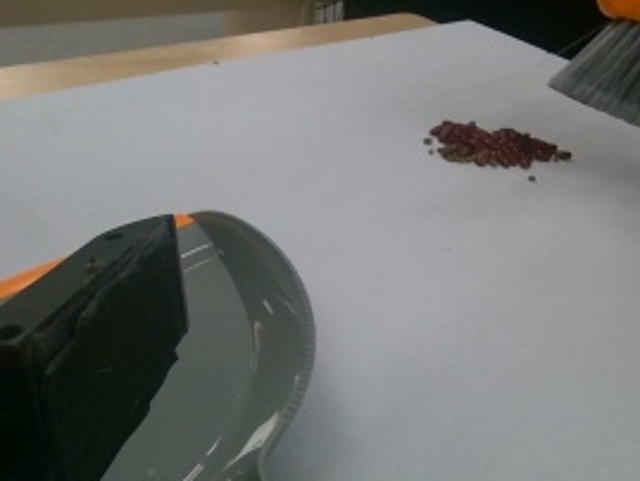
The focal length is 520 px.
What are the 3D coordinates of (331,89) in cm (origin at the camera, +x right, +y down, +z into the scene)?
(1.1, -13.1, 44.4)

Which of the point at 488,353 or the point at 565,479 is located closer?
the point at 565,479

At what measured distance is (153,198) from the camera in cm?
29.6

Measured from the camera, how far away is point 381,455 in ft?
0.618

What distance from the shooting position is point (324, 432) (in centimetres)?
19.4

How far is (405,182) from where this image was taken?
337mm

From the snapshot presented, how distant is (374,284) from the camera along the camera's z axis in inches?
10.14

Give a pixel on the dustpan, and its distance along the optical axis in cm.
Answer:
(258, 332), 22.5 cm

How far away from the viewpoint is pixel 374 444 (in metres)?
0.192

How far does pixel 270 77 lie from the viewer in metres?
0.448

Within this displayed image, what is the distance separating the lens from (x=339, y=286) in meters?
0.255

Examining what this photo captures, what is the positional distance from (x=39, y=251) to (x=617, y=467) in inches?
10.51

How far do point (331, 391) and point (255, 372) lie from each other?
0.031 metres

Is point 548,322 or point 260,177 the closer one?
point 548,322

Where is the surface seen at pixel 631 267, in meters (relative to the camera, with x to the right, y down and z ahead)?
(0.185, 0.017, 0.287)

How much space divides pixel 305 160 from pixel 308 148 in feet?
0.057

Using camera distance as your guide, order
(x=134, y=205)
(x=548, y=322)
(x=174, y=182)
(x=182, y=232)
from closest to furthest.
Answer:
(x=548, y=322)
(x=182, y=232)
(x=134, y=205)
(x=174, y=182)

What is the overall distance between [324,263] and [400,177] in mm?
104
